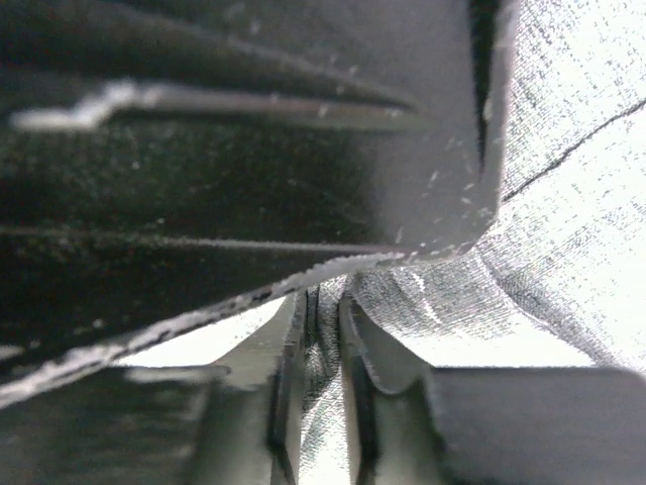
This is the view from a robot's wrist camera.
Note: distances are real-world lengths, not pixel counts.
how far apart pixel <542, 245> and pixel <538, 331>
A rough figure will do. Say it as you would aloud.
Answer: three centimetres
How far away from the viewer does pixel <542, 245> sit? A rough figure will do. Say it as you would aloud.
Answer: thirteen centimetres
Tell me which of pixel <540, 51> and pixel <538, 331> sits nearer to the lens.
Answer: pixel <540, 51>
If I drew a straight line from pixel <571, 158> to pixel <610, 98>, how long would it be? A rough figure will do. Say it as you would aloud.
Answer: two centimetres
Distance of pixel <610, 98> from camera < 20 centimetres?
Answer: yes
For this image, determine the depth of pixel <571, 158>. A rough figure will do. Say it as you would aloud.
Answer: twelve centimetres
